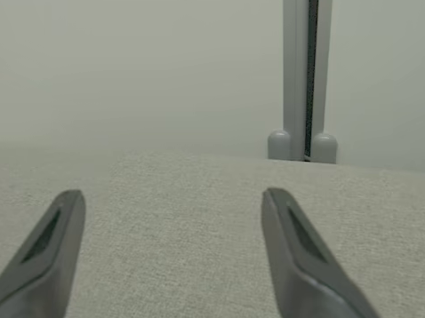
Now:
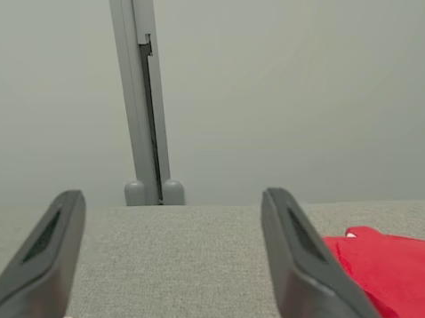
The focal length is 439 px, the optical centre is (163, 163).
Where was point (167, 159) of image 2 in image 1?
[323, 108]
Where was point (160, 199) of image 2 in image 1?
[307, 154]
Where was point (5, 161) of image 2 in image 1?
[145, 97]
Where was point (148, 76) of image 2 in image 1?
[315, 8]
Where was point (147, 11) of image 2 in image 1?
out of view
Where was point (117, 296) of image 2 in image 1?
hidden
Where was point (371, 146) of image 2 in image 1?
out of view
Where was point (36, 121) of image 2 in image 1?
[181, 56]
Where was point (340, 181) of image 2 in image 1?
out of view
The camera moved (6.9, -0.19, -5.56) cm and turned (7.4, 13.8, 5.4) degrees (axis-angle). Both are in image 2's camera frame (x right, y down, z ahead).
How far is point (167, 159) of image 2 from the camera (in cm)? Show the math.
Match in image 1: (323, 108)
Lens distortion: small
Corrected for the turn = (323, 108) rotated by (-7.4, -13.8, -5.4) degrees = (207, 158)
Disparity in x = 207 - 167 = 40 px
Pixels from centre = 207 - 163 = 44 px
Depth = (focal length * move right - pixels from centre * move ahead) / disparity = (439 * 6.9 - 44 * (-5.56)) / 40 = (3029.1 - (-244.64)) / 40 = 3273.74 / 40 = 81.8 cm
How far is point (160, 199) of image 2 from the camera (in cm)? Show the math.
Match in image 1: (307, 154)
Lens distortion: small
Corrected for the turn = (307, 154) rotated by (-7.4, -13.8, -5.4) degrees = (198, 202)
Disparity in x = 198 - 160 = 38 px
Pixels from centre = 198 - 163 = 35 px
Depth = (focal length * move right - pixels from centre * move ahead) / disparity = (439 * 6.9 - 35 * (-5.56)) / 38 = (3029.1 - (-194.6)) / 38 = 3223.7 / 38 = 84.8 cm
